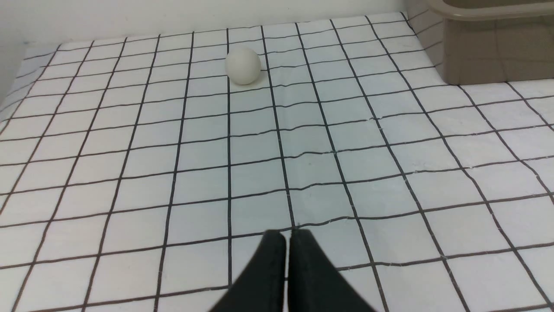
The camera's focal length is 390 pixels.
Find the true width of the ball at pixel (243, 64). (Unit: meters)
roughly 0.039 m
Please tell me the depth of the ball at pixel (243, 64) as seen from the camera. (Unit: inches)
Around 16.6 in.
